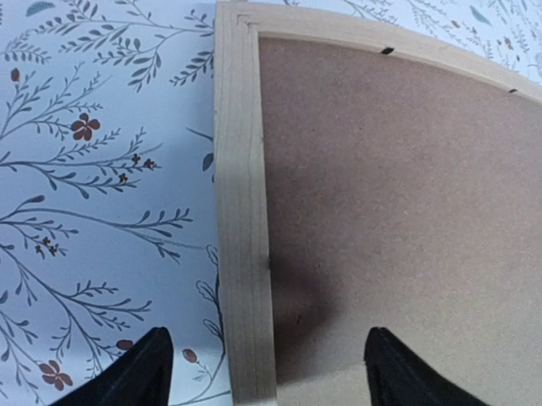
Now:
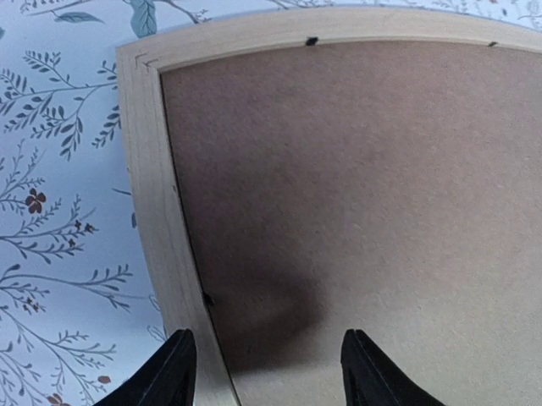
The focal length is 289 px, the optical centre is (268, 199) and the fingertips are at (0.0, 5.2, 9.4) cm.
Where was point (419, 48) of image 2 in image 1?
[461, 80]
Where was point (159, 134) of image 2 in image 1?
[254, 88]
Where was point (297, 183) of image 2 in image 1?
[365, 164]
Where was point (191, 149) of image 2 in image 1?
[279, 110]
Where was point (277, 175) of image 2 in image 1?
[350, 152]
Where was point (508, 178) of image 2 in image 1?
[514, 201]
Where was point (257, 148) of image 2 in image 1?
[336, 125]
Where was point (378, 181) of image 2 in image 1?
[425, 178]
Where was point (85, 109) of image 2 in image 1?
[166, 47]
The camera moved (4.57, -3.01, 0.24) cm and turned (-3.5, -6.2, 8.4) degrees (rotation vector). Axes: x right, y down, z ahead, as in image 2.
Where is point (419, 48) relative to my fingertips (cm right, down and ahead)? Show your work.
Match in image 1: (461, 80)
Lens distortion: too large to triangulate
Estimated depth ≈ 12.4 cm
Right of the camera ≈ 8.0 cm
Down from the camera ≈ -8.0 cm
From the fingertips = (right, down, depth) - fingertips = (8.0, -8.0, 12.4) - (0.0, 5.2, 9.4) = (8.0, -13.2, 3.0) cm
Is that point where the fingertips would close? no
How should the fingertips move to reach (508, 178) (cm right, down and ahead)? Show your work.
Match in image 1: (514, 201)
Lens distortion: too large to triangulate
Estimated depth ≈ 12.4 cm
Right of the camera ≈ 13.6 cm
Down from the camera ≈ -1.1 cm
From the fingertips = (right, down, depth) - fingertips = (13.6, -1.1, 12.4) - (0.0, 5.2, 9.4) = (13.6, -6.3, 3.0) cm
Is that point where the fingertips would close? no
